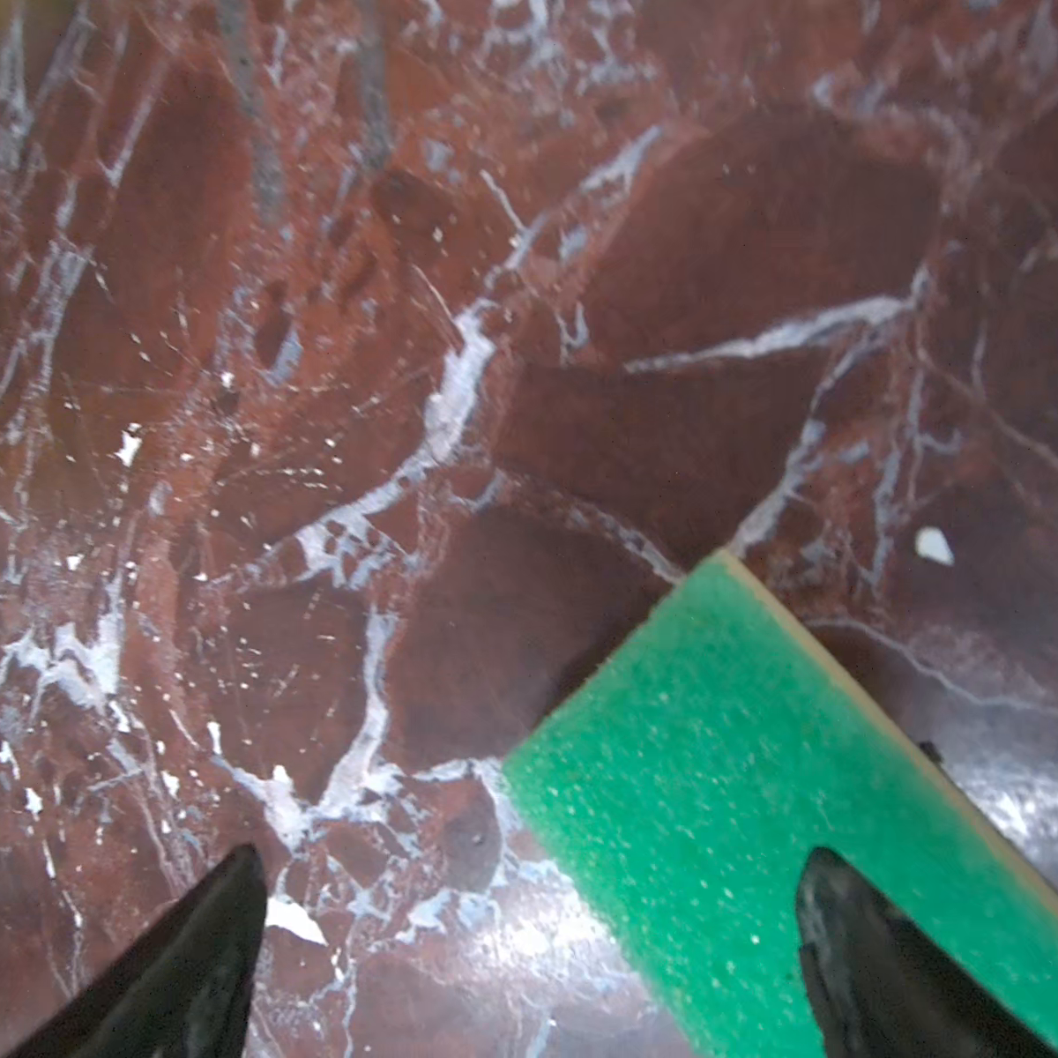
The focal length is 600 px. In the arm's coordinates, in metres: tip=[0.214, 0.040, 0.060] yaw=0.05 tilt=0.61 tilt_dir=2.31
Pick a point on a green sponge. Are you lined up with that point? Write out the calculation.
Green sponge: pixel (718, 758)
Going straight down, the gripper lands at: (597, 786)
Error right in the image ≈ 0.026 m
Error up in the image ≈ 0.011 m
Image right, in the arm's axes = (cos(yaw), sin(yaw)) = (cos(0.05), sin(0.05)) = (0.999, 0.050)
Image up, in the arm's axes = (-sin(yaw), cos(yaw)) = (-0.050, 0.999)
Move = error right * image right + error up * image up = 0.026 * (0.999, 0.050) + 0.011 * (-0.050, 0.999) = (0.025, 0.012) m
Goal = tip + move = (0.214, 0.040) + (0.025, 0.012) = (0.239, 0.052) m
Length of the move = sqrt(0.025^2 + 0.012^2) = 0.028 m
Lined up (within 0.02 m)? 0.028 >= 0.02, so no
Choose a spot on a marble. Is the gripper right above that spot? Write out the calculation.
Marble: pixel (301, 339)
Going straight down, the gripper lands at: (597, 786)
Error right in the image ≈ -0.100 m
Error up in the image ≈ 0.104 m
Image right, in the arm's axes = (cos(yaw), sin(yaw)) = (cos(0.05), sin(0.05)) = (0.999, 0.050)
Image up, in the arm's axes = (-sin(yaw), cos(yaw)) = (-0.050, 0.999)
Move = error right * image right + error up * image up = -0.100 * (0.999, 0.050) + 0.104 * (-0.050, 0.999) = (-0.105, 0.099) m
Goal = tip + move = (0.214, 0.040) + (-0.105, 0.099) = (0.109, 0.139) m
Length of the move = sqrt((-0.105)^2 + 0.099^2) = 0.144 m
Lined up (within 0.02 m)? 0.144 >= 0.02, so no
